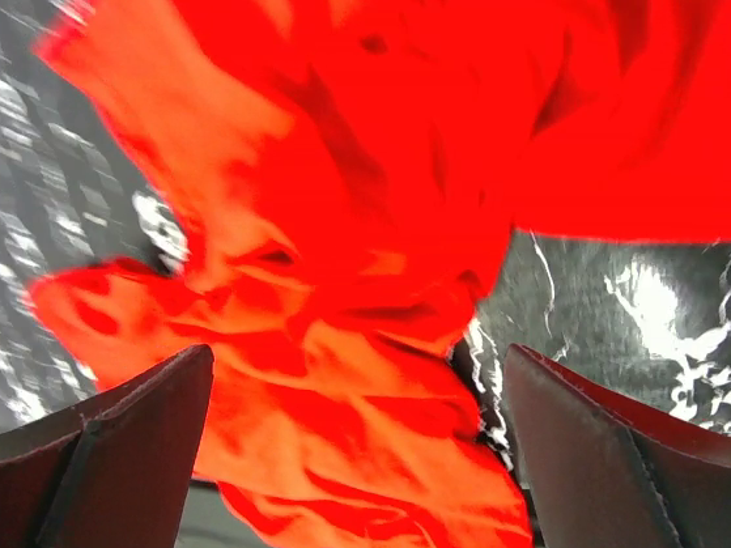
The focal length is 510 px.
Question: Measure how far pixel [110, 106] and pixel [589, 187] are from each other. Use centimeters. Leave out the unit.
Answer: 27.0

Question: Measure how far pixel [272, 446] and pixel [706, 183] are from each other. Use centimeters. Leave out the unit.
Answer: 25.5

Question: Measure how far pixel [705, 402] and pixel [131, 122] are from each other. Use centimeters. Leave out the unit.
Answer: 33.2

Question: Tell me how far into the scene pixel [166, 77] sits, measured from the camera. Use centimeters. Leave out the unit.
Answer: 27.8

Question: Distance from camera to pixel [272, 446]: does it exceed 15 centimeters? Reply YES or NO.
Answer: YES

